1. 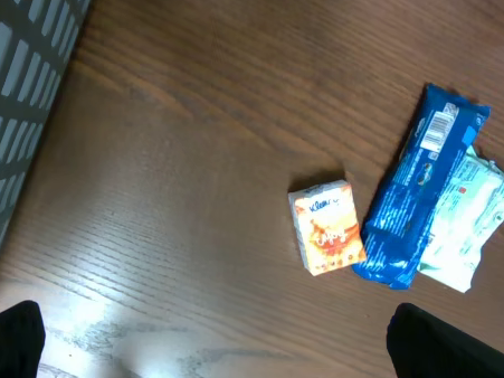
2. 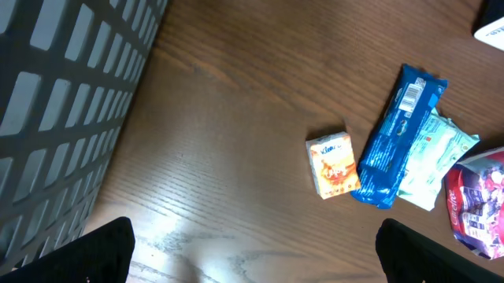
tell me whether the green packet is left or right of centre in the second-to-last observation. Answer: right
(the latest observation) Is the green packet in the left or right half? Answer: right
